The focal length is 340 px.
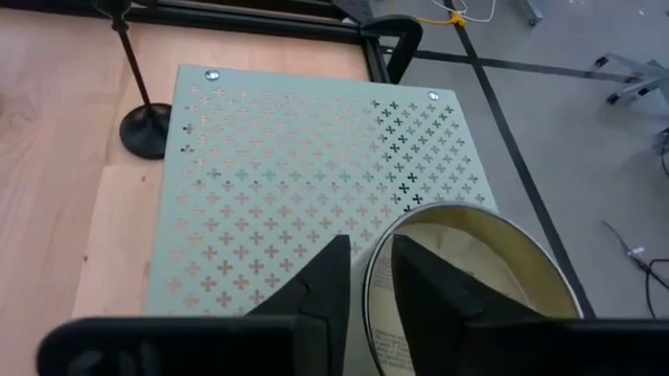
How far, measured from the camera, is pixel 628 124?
7.105ft

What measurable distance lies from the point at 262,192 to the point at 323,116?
0.236ft

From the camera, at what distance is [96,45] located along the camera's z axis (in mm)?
380

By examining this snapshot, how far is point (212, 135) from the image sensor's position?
0.667 feet

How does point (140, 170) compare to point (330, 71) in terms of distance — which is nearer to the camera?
point (140, 170)

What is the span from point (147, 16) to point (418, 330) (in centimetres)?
48.1

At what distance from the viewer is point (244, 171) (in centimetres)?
19.7

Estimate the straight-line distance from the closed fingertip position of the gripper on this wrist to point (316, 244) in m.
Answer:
0.08

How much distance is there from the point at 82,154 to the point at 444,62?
2.05 meters

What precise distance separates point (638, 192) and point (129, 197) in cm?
241.3

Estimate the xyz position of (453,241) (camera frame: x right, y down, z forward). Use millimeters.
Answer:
(48, 21, 142)

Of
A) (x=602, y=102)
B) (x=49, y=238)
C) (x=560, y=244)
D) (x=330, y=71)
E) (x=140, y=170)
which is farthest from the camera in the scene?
(x=602, y=102)

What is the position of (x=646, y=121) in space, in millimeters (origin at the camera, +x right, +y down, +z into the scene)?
(2053, -463, 2233)

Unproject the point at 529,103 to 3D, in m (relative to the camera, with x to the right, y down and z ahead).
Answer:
(1.149, -0.523, 2.016)

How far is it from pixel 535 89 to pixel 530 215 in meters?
0.99

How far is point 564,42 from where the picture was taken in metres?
2.48

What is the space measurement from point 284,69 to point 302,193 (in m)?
0.28

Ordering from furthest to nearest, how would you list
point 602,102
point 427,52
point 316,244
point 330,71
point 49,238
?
point 602,102 > point 427,52 > point 330,71 > point 49,238 > point 316,244

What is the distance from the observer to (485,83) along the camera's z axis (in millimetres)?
2016

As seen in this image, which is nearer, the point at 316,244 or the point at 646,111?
the point at 316,244

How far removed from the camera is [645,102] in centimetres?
233.3

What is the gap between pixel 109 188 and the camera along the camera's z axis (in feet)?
1.01

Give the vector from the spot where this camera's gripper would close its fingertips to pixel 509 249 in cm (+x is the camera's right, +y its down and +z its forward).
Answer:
(6.2, 0.6, 3.3)

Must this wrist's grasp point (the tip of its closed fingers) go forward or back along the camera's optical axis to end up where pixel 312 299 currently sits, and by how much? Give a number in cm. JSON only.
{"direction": "back", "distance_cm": 4.5}

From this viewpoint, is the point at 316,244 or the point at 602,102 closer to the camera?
the point at 316,244

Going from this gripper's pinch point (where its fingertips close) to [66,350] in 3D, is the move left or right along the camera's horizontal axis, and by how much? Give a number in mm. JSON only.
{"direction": "left", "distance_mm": 39}

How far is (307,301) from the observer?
64 mm
